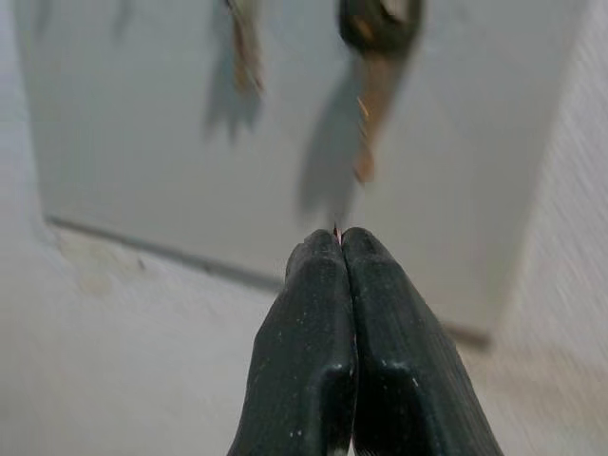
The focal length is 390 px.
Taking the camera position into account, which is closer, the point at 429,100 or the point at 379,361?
the point at 379,361

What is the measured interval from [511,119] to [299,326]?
0.126 metres

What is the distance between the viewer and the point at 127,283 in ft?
0.853

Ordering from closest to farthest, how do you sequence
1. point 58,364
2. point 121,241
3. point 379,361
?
point 379,361
point 121,241
point 58,364

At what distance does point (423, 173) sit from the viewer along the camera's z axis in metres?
0.159

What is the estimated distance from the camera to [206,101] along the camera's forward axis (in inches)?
7.57

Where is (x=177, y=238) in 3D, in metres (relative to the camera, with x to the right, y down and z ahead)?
(-0.076, 0.009, 0.229)

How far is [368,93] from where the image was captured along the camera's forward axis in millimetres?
158

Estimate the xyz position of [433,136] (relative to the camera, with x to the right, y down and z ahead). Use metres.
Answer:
(0.052, -0.035, 0.154)

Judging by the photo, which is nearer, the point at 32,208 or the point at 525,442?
the point at 525,442

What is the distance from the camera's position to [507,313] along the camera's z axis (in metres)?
0.165

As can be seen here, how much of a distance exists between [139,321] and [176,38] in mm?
186

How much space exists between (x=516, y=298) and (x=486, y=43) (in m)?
0.103

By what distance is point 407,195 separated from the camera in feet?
0.541

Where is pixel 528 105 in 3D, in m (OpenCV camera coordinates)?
(0.083, -0.044, 0.140)

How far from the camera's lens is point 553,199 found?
14.6cm

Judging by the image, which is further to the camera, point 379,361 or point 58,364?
point 58,364

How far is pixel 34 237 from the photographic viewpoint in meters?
0.288

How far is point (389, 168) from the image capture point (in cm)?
16.4

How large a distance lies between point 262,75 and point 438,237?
108mm

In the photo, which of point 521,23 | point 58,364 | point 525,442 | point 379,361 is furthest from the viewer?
point 58,364

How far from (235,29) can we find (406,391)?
171 mm

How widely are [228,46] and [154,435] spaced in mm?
289
